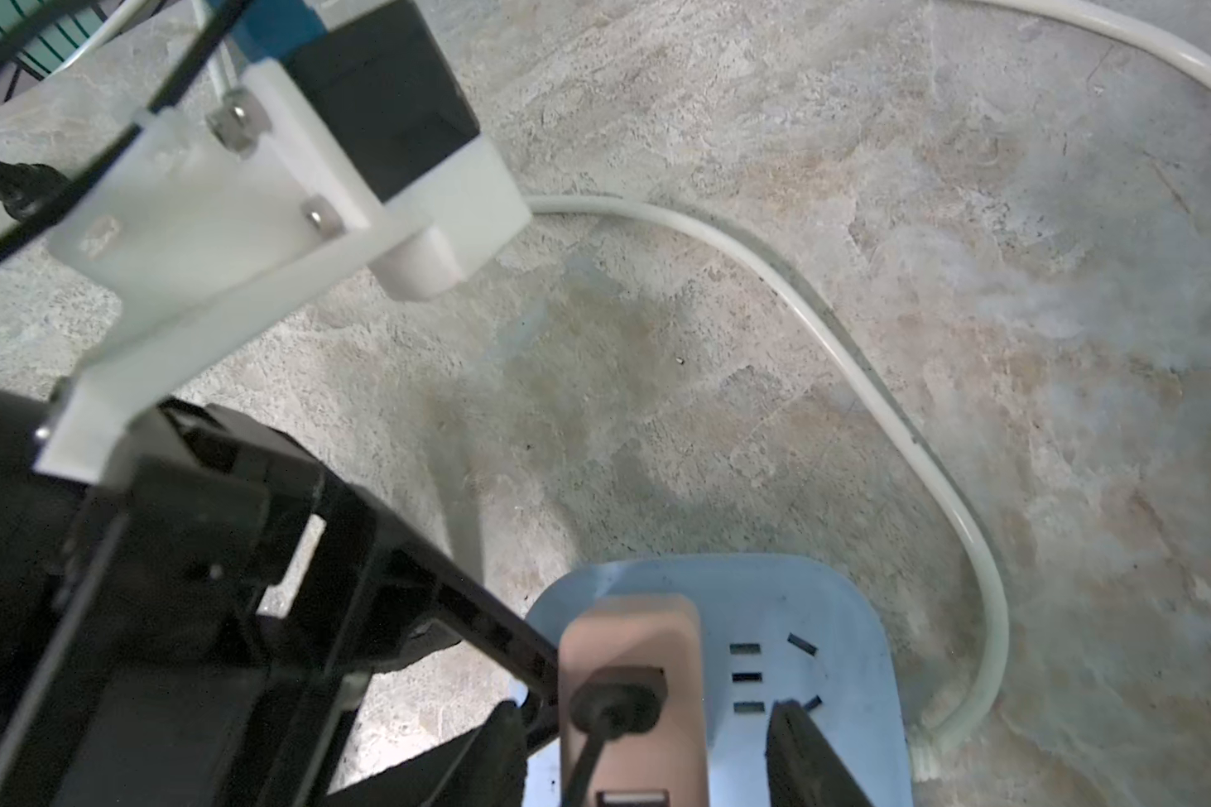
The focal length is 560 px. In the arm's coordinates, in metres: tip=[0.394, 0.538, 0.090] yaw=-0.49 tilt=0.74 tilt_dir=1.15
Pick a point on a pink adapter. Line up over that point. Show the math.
Pink adapter: pixel (634, 743)
Where the gripper would land: (636, 736)
Offset right in the image ≈ -0.001 m
Offset up in the image ≈ 0.000 m
Image right, in the arm's axes = (cos(yaw), sin(yaw)) = (cos(-0.49), sin(-0.49)) = (0.882, -0.471)
Image up, in the arm's axes = (-sin(yaw), cos(yaw)) = (0.471, 0.882)
Move = offset right * image right + offset up * image up = -0.001 * (0.882, -0.471) + 0.000 * (0.471, 0.882) = (-0.001, 0.000) m
New position = tip + move = (0.394, 0.538) + (-0.001, 0.000) = (0.393, 0.538) m
Length of the move = sqrt((-0.001)^2 + 0.000^2) = 0.001 m
Lined up before moving (within 0.02 m)? 0.001 < 0.02, so yes
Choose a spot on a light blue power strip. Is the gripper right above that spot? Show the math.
Light blue power strip: pixel (839, 616)
Where the gripper would land: (636, 736)
Offset right in the image ≈ 0.047 m
Offset up in the image ≈ 0.017 m
Image right, in the arm's axes = (cos(yaw), sin(yaw)) = (cos(-0.49), sin(-0.49)) = (0.882, -0.471)
Image up, in the arm's axes = (-sin(yaw), cos(yaw)) = (0.471, 0.882)
Move = offset right * image right + offset up * image up = 0.047 * (0.882, -0.471) + 0.017 * (0.471, 0.882) = (0.049, -0.007) m
New position = tip + move = (0.394, 0.538) + (0.049, -0.007) = (0.443, 0.531) m
Length of the move = sqrt(0.049^2 + (-0.007)^2) = 0.049 m
Lined up (within 0.02 m)? 0.049 >= 0.02, so no
